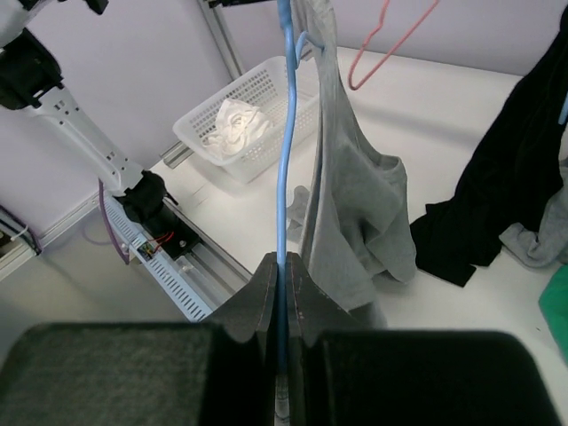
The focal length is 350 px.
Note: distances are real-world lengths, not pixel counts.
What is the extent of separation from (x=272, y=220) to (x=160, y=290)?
25.2 centimetres

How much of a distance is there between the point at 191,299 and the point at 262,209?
0.23 meters

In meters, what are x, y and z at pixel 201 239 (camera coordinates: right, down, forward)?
(-0.172, 0.045, 0.708)

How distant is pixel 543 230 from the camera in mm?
470

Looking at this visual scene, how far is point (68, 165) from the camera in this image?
0.85 m

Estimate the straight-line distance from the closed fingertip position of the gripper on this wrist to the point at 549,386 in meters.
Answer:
0.44

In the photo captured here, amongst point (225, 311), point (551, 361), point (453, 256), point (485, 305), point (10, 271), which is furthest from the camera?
point (10, 271)

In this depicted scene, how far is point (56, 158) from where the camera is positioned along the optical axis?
82.4 centimetres

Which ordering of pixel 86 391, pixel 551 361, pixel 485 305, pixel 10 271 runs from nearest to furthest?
pixel 86 391
pixel 551 361
pixel 485 305
pixel 10 271

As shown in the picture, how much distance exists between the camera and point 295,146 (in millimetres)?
812

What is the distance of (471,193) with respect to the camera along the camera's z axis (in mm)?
558

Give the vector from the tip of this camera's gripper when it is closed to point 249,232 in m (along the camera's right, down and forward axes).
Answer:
(-0.068, 0.011, 0.537)

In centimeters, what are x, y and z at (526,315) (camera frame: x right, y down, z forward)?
(32.1, 13.0, 45.5)

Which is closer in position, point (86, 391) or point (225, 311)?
point (86, 391)

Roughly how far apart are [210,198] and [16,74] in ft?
1.32

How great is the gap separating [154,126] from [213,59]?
252 millimetres

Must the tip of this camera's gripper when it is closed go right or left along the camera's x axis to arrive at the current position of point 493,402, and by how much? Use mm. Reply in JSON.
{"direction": "right", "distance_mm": 19}

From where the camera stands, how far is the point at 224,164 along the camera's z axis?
0.68 metres

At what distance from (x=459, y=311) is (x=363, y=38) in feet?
2.76

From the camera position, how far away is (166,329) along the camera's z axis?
1.31 inches

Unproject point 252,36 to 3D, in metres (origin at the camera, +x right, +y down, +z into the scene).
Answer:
(-0.097, -0.538, 1.025)

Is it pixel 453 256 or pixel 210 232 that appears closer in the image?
pixel 453 256

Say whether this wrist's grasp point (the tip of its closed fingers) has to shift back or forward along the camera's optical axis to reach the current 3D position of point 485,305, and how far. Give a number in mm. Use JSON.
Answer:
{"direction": "forward", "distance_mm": 328}

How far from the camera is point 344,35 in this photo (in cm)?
104.9

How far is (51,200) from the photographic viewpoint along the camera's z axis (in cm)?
85.5

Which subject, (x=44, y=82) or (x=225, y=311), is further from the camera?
(x=44, y=82)

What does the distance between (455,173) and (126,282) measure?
26.48 inches
